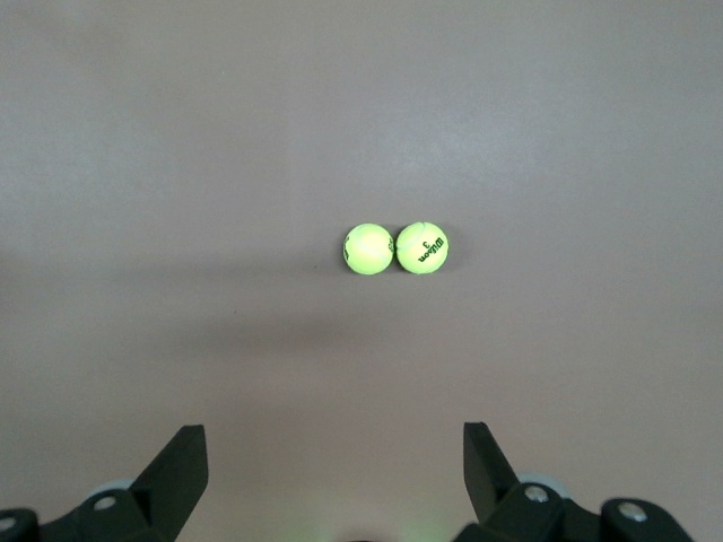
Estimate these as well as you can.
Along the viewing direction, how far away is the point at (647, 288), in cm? ~61.7 centimetres
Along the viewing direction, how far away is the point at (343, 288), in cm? ~63.1 centimetres
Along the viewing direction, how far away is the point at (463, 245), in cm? ~61.5 centimetres
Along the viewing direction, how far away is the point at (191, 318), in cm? ~64.6 centimetres
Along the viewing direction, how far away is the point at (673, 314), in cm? ~62.2 centimetres
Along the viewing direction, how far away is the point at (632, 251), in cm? ~60.8 centimetres
